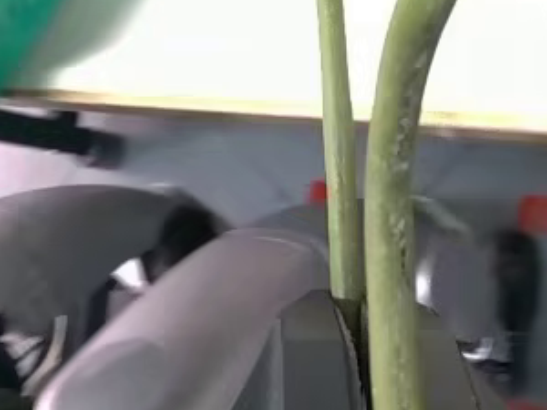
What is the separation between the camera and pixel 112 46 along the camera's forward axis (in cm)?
22.9

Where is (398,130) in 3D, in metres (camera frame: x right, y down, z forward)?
(0.012, -0.007, 0.067)

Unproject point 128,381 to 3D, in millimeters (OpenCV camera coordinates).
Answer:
(-54, 67, 267)

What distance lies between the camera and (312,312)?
0.277ft

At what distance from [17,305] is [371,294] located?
0.40 metres

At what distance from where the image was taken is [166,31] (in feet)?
0.72

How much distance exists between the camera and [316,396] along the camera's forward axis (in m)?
0.07

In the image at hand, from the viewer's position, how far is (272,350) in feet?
0.26

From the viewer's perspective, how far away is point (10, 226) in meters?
0.46

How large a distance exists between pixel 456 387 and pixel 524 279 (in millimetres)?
763

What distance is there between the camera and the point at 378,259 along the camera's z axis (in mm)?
70

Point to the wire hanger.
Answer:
(400, 172)

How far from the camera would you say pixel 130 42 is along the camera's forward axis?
0.23m
